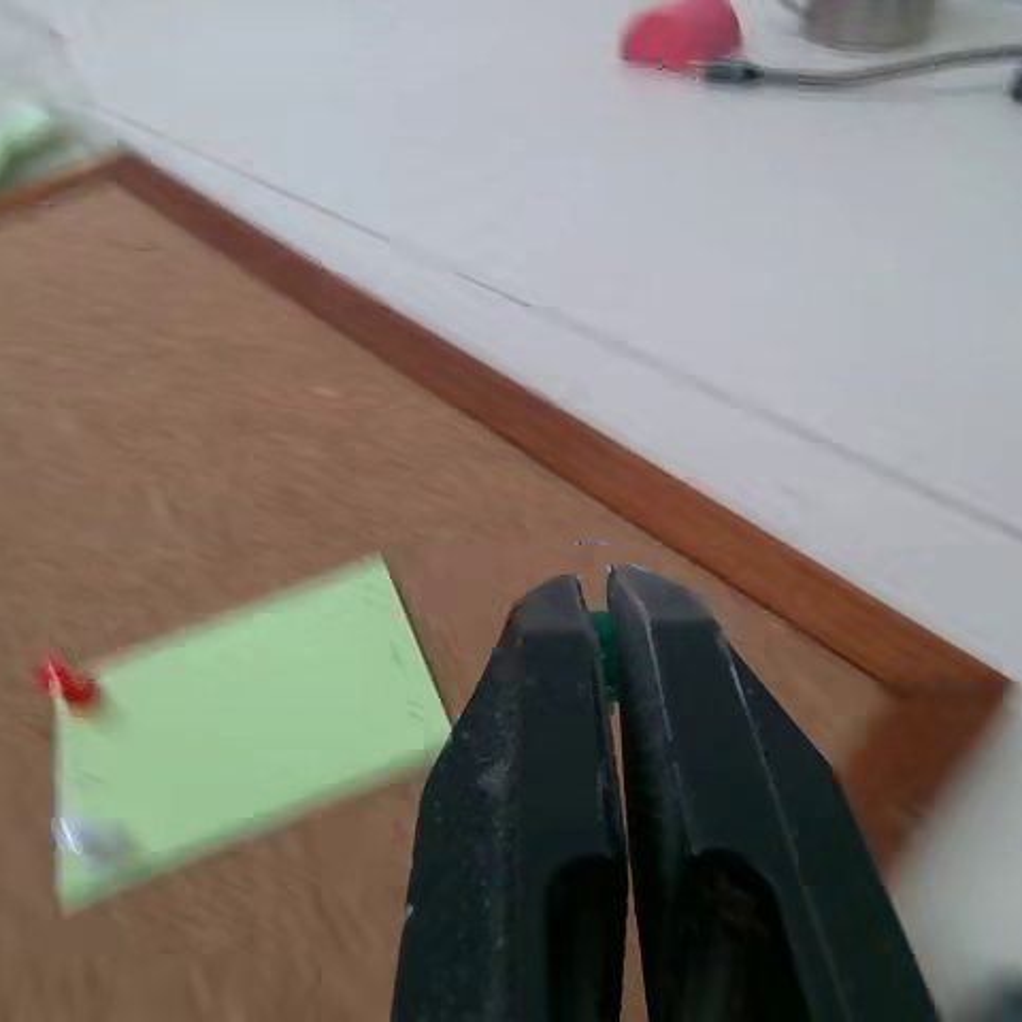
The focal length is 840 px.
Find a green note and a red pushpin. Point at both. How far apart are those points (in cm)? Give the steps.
Green note: at (273, 712), depth ≈ 17.2 cm
Red pushpin: at (79, 690), depth ≈ 17.3 cm
Gap across the image ≈ 4.1 cm
Depth gap = 17.3 - 17.2 = 0.1 cm
Total distance = √(gap across the image² + depth gap²) = √(4.1² + 0.1²) = 4.1 cm
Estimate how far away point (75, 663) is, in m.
0.184
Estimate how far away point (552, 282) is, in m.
0.290
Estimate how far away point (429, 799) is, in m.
0.066
